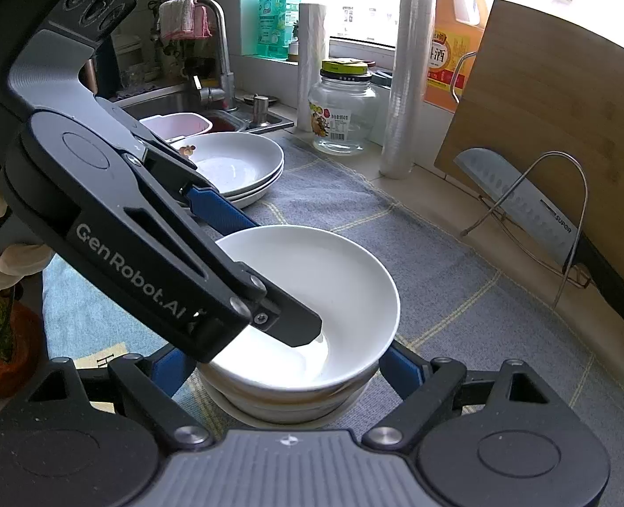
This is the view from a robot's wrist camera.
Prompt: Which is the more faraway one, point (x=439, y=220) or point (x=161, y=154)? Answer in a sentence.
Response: Point (x=439, y=220) is farther.

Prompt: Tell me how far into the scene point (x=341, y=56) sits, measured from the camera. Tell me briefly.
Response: 67.2cm or so.

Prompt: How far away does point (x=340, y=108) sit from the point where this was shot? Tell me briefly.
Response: 45.9cm from the camera.

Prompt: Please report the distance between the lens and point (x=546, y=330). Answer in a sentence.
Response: It's about 26.2cm away.

